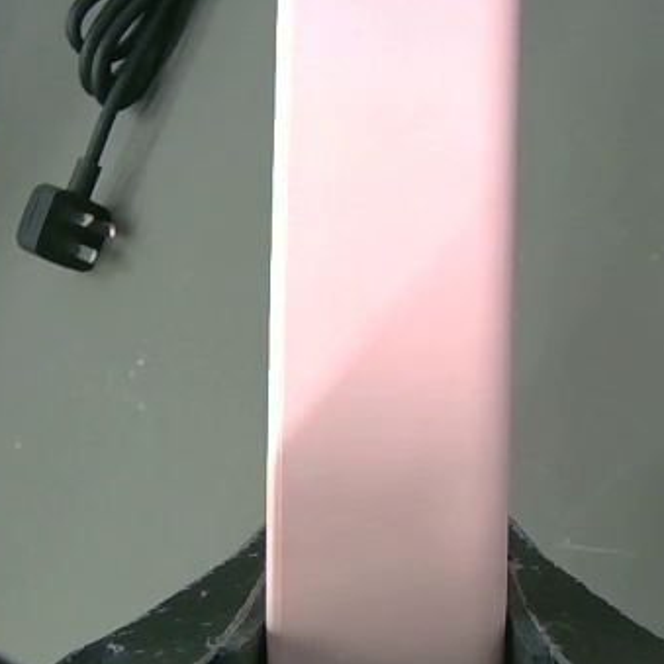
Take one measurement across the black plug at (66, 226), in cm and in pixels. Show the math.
True size ~ 5.1 cm
Edge pixels: (51, 262), (93, 167)
Size in the image = sqrt((93 - 51)**2 + (262 - 167)**2) = 104 px
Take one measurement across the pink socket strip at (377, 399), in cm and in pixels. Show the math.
True size ~ 2.6 cm
Edge pixels: (271, 397), (506, 402)
Size in the image = sqrt((506 - 271)**2 + (402 - 397)**2) = 235 px
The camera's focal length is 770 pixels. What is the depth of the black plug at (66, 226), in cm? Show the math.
Distance from the camera = focal length * true size / size in the image = 770 * 5.1 / 104 = 37.8 cm
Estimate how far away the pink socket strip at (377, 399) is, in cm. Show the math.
Distance from the camera = focal length * true size / size in the image = 770 * 2.6 / 235 = 8.5 cm
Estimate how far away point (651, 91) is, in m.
0.24
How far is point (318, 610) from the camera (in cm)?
8.2
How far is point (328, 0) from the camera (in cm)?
8.2
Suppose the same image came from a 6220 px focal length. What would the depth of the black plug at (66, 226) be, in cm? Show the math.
Distance from the camera = focal length * true size / size in the image = 6220 * 5.1 / 104 = 305.0 cm
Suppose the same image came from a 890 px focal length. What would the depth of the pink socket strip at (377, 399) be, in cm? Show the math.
Distance from the camera = focal length * true size / size in the image = 890 * 2.6 / 235 = 9.8 cm
